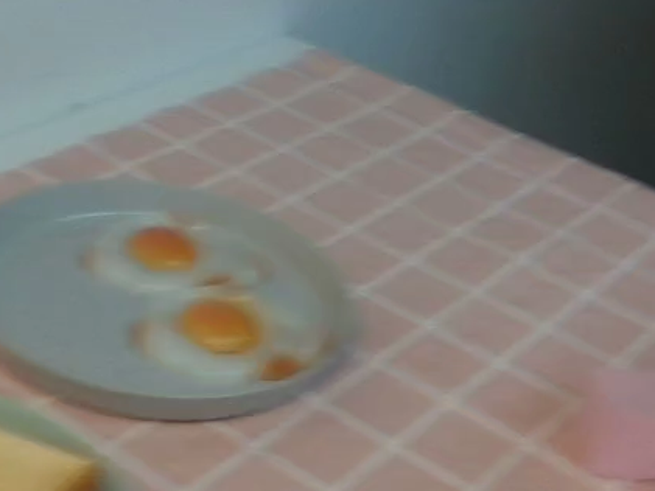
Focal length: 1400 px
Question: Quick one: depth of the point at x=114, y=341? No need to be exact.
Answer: 26 inches

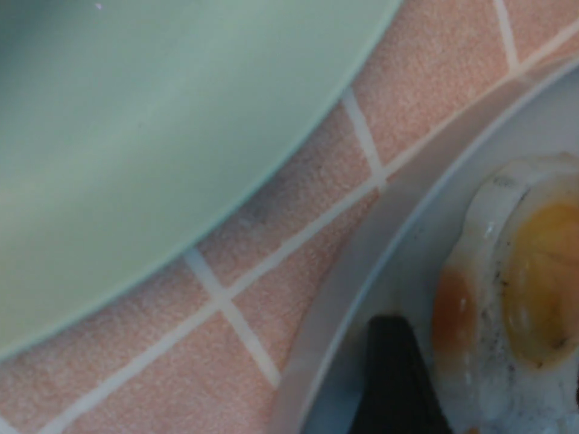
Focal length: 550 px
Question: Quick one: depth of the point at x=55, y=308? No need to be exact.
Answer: 3 inches

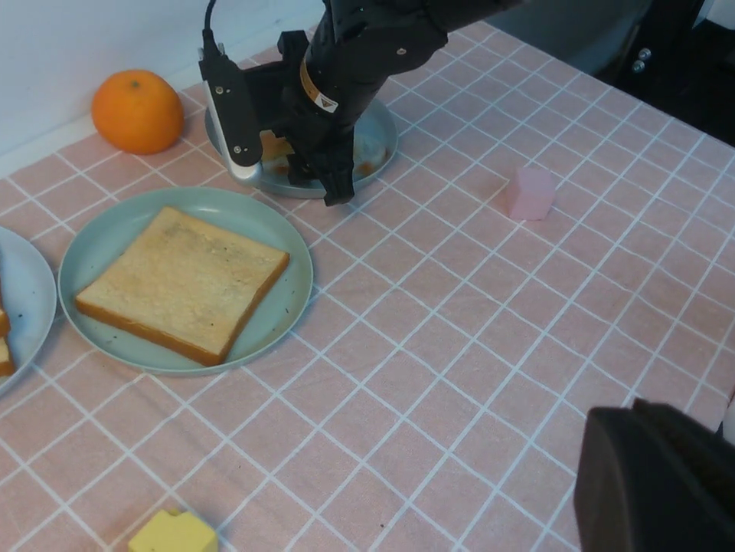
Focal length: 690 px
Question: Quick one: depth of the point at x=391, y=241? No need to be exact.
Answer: 26 inches

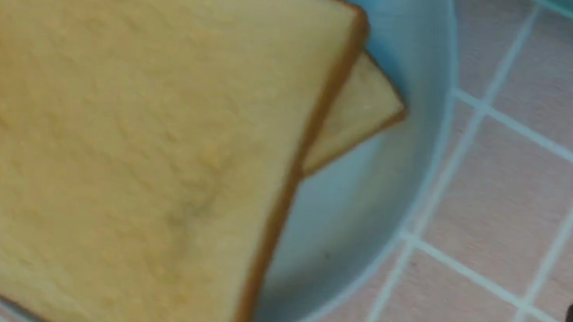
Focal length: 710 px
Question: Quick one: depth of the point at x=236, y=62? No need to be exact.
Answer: 8 inches

